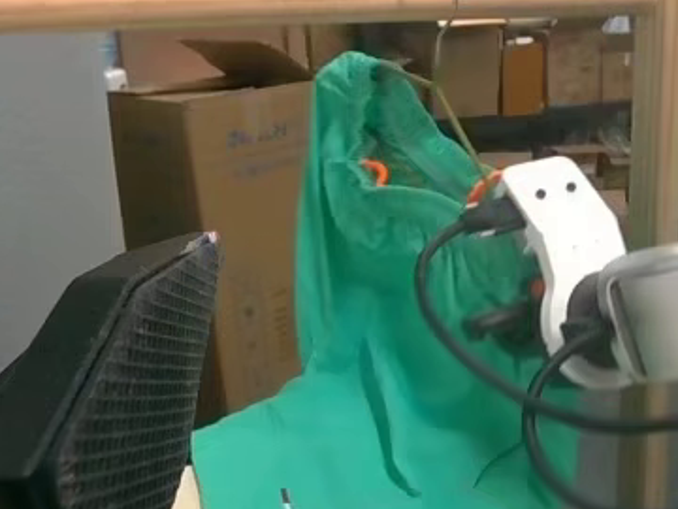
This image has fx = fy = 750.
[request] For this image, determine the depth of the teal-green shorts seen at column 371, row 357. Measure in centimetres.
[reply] The estimated depth of the teal-green shorts seen at column 371, row 357 from the camera is 47.4cm.
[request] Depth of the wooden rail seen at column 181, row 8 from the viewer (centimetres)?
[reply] Measured from the camera, the wooden rail seen at column 181, row 8 is 46.9cm away.
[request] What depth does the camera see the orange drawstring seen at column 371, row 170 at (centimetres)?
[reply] The camera sees the orange drawstring seen at column 371, row 170 at a depth of 44.2cm.
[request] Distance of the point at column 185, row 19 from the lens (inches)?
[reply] The camera sees the point at column 185, row 19 at a depth of 18.7in.
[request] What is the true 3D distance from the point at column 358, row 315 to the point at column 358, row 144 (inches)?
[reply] The estimated distance from the point at column 358, row 144 to the point at column 358, row 315 is 4.4in.
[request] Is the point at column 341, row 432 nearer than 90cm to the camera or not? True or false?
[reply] true
